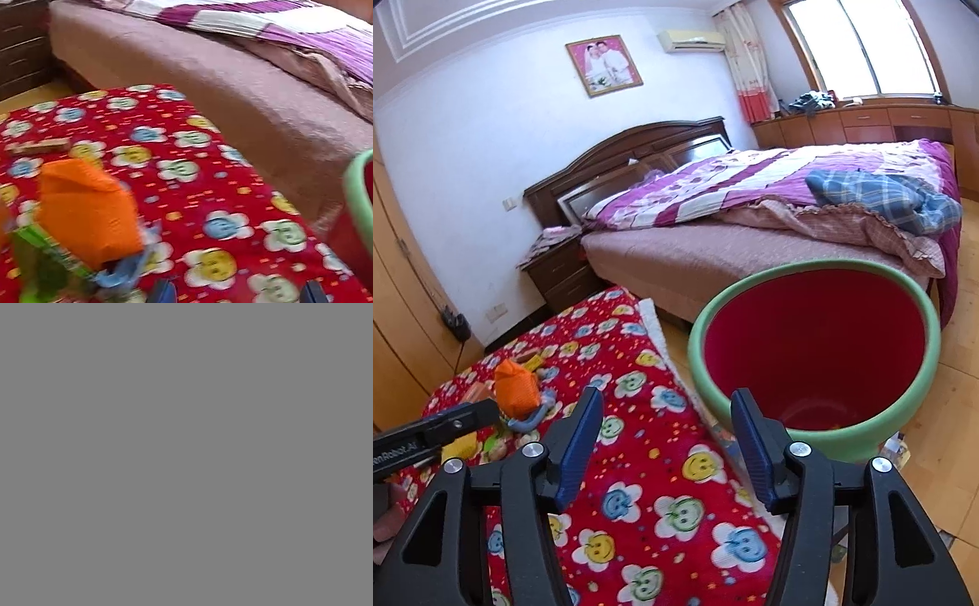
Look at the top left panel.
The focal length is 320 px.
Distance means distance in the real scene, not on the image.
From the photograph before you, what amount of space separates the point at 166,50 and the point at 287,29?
377 mm

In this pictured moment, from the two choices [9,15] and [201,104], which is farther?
[9,15]

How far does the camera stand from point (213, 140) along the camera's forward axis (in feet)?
1.221

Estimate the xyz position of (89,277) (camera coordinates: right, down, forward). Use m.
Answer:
(-0.067, 0.081, 0.199)

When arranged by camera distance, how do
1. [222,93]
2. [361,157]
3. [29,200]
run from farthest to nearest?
[222,93], [361,157], [29,200]

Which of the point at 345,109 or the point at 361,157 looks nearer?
the point at 361,157

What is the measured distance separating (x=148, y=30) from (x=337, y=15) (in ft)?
4.145

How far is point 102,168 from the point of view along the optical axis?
0.326 m

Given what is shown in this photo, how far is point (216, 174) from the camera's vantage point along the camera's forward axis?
1.062 feet

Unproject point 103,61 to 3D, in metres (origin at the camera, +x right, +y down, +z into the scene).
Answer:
(-0.334, -0.359, 1.220)

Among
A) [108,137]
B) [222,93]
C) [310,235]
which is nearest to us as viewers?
[310,235]

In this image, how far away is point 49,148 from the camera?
0.343 m

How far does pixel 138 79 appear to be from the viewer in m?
1.074

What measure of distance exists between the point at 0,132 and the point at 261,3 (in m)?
1.552

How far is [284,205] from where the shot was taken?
0.292 metres

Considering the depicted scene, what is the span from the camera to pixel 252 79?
2.707 feet

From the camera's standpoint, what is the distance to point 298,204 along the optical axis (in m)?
0.730

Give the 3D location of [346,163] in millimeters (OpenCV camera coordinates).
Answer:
(328, 19, 608)

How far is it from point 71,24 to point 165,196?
1337 mm

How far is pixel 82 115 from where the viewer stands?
1.337ft

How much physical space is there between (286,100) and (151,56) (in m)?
0.468

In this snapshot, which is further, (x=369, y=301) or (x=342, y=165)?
(x=342, y=165)

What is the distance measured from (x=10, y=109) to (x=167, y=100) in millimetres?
1404
